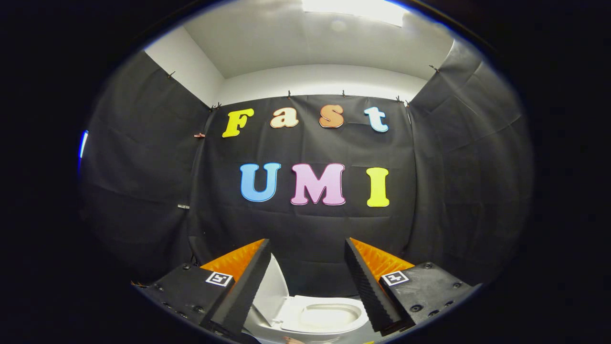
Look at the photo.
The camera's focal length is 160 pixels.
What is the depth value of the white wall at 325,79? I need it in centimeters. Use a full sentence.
In this image, the depth of the white wall at 325,79 is roughly 173.6 centimeters.
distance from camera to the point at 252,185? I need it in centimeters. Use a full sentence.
Relative to the camera, the point at 252,185 sits at a depth of 100.4 centimeters.
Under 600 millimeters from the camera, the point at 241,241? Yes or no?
no
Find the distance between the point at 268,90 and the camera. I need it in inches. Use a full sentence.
The point at 268,90 sits 65.2 inches from the camera.
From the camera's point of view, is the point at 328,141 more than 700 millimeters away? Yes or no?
yes
